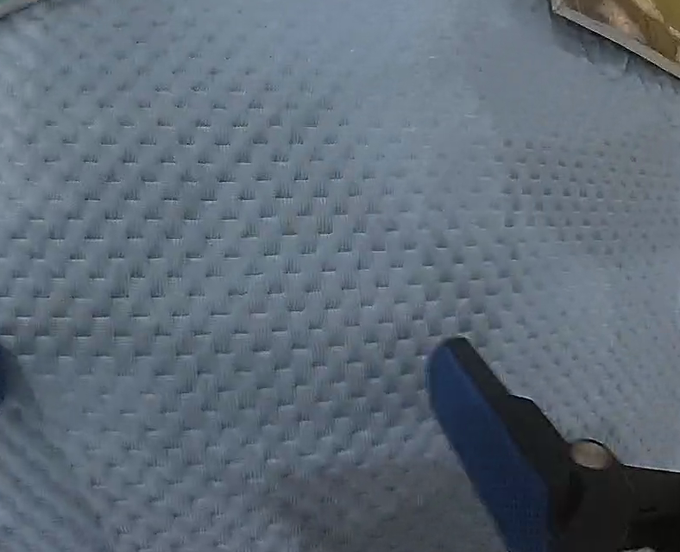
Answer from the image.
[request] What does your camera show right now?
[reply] A blue-grey textured cloth or mat fills most of the view, with a blue and black gripper finger at the lower right and parts of other objects at the top corners.
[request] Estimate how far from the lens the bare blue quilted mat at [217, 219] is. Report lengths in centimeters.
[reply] Around 12.2 centimetres.
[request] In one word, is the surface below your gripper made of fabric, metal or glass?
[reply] Fabric
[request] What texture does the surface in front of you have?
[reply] Rows of small woven-looking dimples
